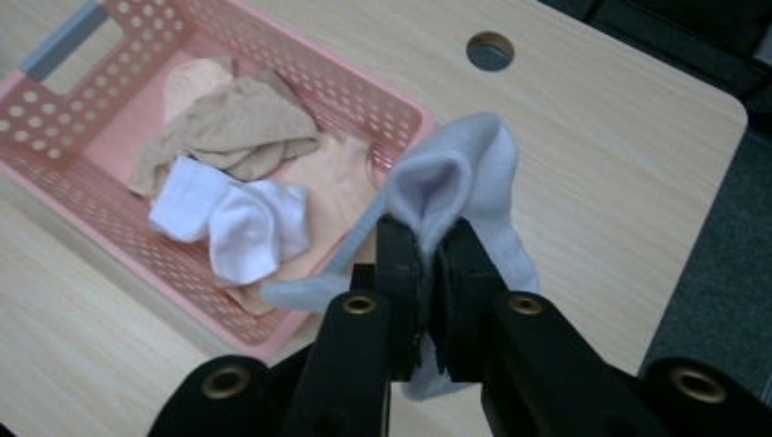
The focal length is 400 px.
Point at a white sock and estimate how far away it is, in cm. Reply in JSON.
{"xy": [230, 223], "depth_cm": 29.6}
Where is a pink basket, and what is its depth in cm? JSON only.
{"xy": [57, 128], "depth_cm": 34.1}
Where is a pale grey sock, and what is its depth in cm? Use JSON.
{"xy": [459, 173], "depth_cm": 9.4}
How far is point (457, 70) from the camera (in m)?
0.397
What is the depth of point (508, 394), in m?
0.067
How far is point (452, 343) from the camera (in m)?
0.079
